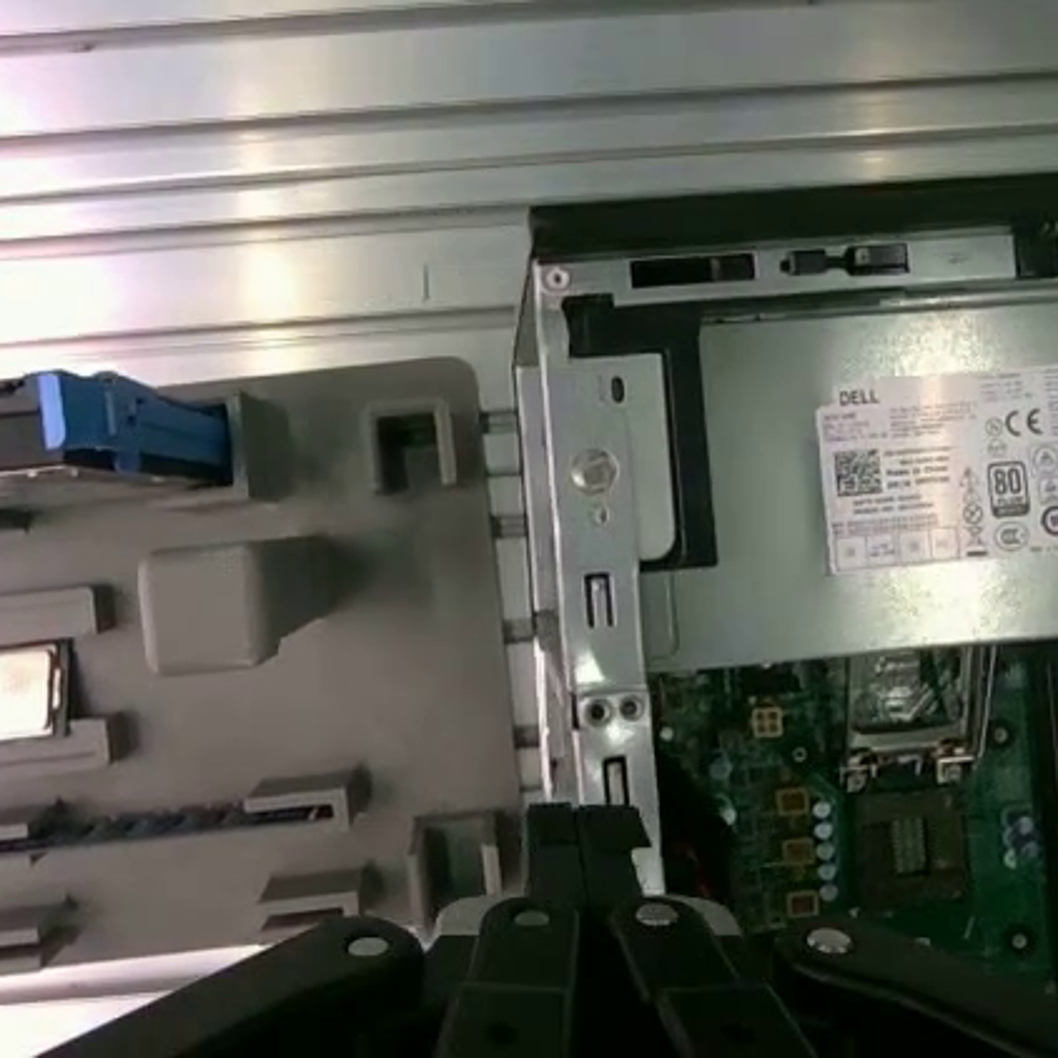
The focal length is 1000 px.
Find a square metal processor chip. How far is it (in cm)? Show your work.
Location: (13, 683)
Opposite edges: (13, 648), (13, 738)
Apparent size = 738 − 648 = 90 px
Physical size ≈ 3.2 cm
Depth = focal length × physical size ÷ apparent size = 1000 × 3.2 ÷ 90 = 35.6 cm
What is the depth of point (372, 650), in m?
0.368
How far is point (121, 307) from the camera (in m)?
0.380
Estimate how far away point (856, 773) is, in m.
0.357
